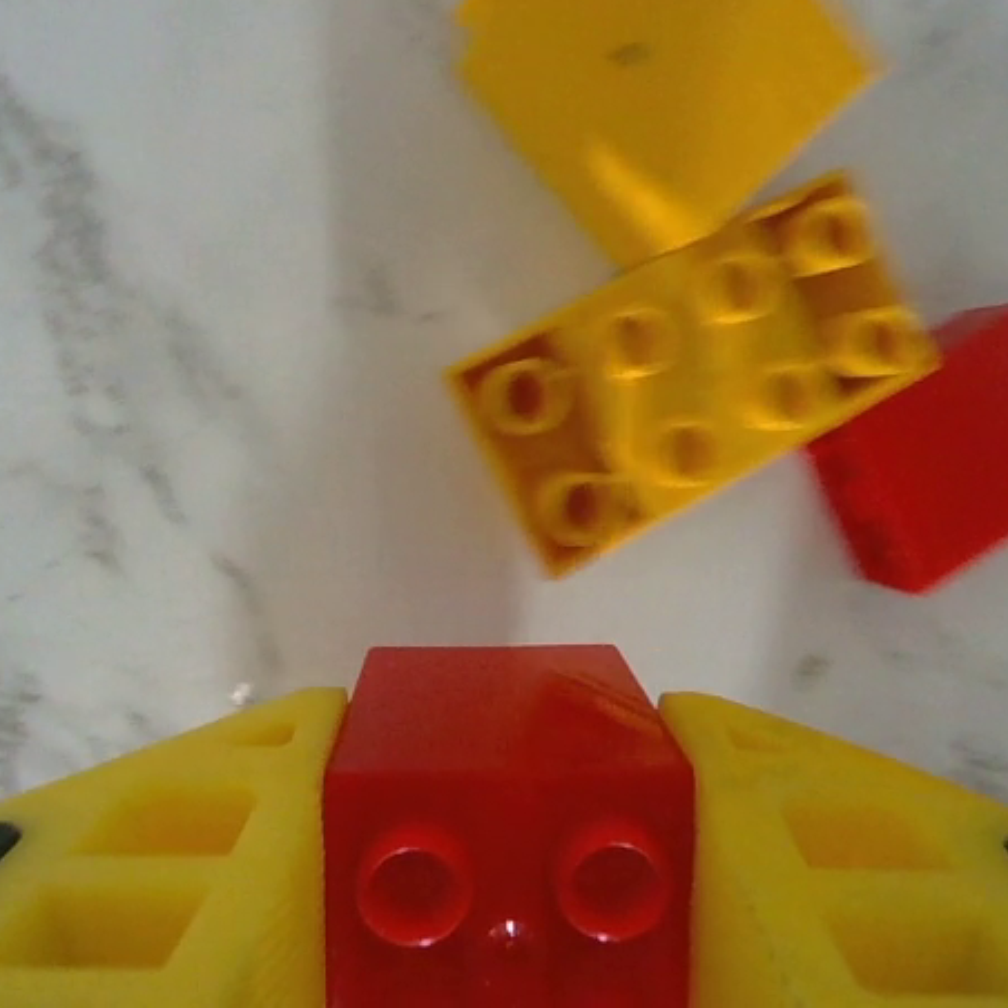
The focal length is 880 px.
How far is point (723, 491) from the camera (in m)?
0.140
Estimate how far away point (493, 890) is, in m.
0.073
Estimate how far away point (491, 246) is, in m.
0.130
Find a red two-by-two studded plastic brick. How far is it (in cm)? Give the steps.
Location: (507, 806)
Edge pixels: (324, 827), (692, 827)
Apparent size = 692 - 324 = 368 px
Physical size ≈ 3.0 cm
Depth = focal length * physical size / apparent size = 880 * 3.0 / 368 = 7.2 cm
